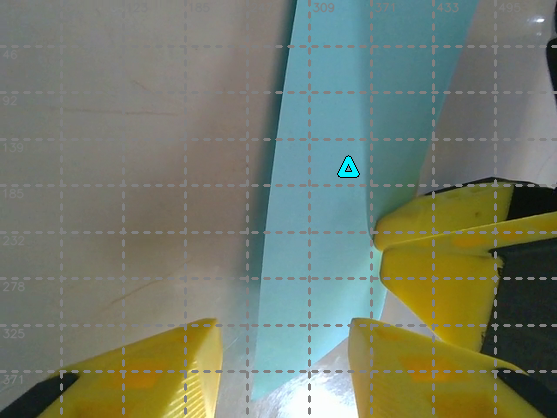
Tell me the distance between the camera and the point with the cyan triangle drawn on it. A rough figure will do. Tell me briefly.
It's about 13cm away.

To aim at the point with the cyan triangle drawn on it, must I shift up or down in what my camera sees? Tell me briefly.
Up in the wrist-cam view.

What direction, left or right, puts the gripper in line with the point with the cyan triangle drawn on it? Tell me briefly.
My answer: right.

